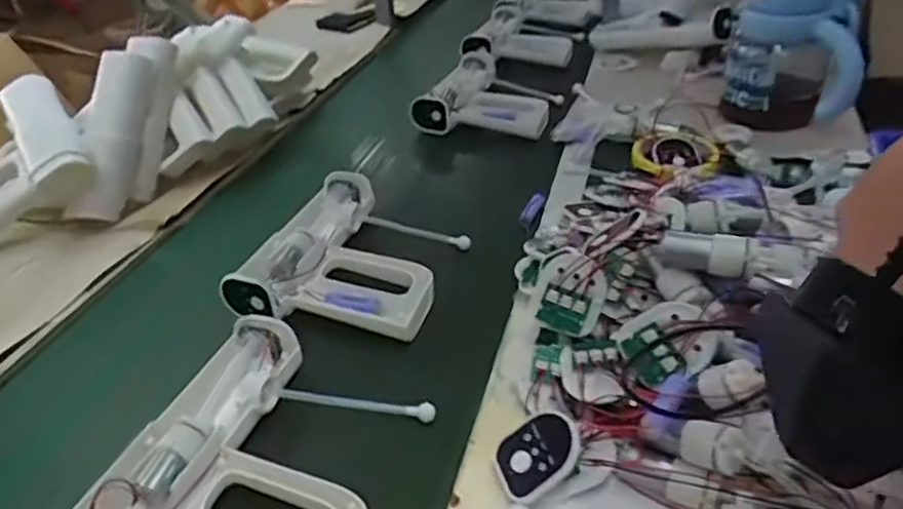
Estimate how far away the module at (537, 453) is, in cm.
41.5
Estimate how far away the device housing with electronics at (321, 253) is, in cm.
66.1
